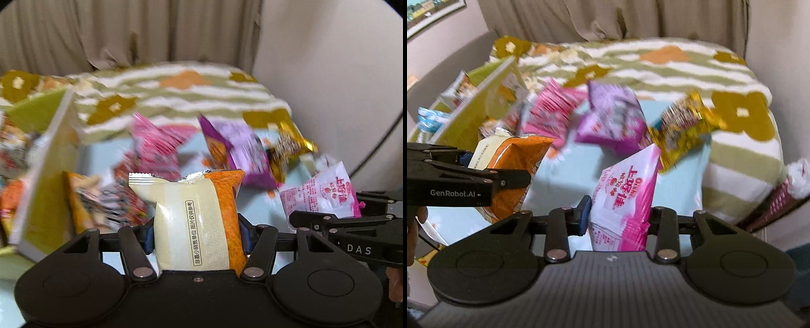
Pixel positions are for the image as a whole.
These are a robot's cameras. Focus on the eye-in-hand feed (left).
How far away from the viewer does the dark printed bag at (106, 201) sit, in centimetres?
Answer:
Roughly 18.7 cm
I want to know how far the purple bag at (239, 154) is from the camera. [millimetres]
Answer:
Roughly 240 mm
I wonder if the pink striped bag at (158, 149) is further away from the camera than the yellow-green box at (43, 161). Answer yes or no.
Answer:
Yes
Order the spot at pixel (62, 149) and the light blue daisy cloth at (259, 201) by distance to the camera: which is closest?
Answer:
The spot at pixel (62, 149)
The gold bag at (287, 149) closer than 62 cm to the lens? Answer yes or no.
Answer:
Yes
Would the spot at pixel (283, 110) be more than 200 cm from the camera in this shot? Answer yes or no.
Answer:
No
